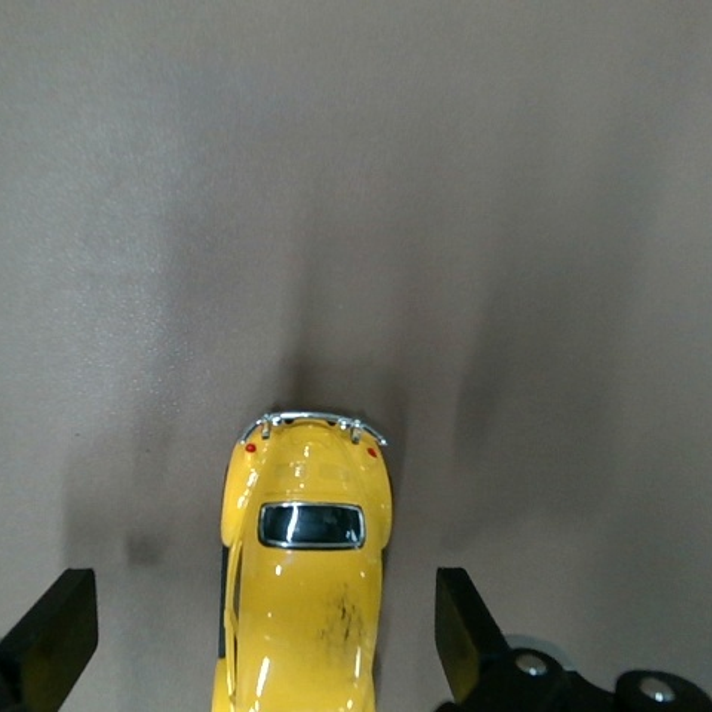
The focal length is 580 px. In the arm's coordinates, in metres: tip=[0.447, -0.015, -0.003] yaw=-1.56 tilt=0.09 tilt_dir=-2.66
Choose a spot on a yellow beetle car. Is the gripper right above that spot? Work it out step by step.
Yellow beetle car: at (304, 571)
Going straight down, the gripper lands at: (268, 579)
Gap right in the image ≈ 0.010 m
Gap up in the image ≈ 0.022 m
Image right, in the arm's axes = (cos(yaw), sin(yaw)) = (cos(-1.56), sin(-1.56)) = (0.011, -1.000)
Image up, in the arm's axes = (-sin(yaw), cos(yaw)) = (1.000, 0.011)
Move = gap right × image right + gap up × image up = 0.010 × (0.011, -1.000) + 0.022 × (1.000, 0.011) = (0.022, -0.010) m
New position = tip + move = (0.447, -0.015) + (0.022, -0.010) = (0.469, -0.025) m
Distance to move = √(0.022² + (-0.010)²) = 0.024 m
Lined up (within 0.02 m)? 0.024 ≥ 0.02, so no
